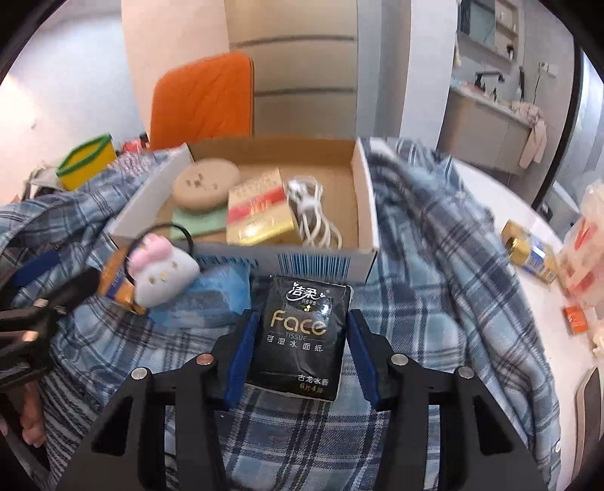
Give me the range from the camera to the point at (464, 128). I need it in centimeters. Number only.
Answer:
87.3
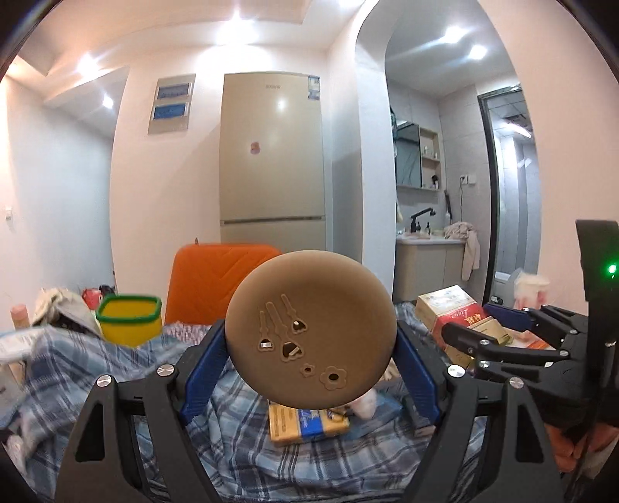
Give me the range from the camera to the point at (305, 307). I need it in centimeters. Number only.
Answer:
9.5
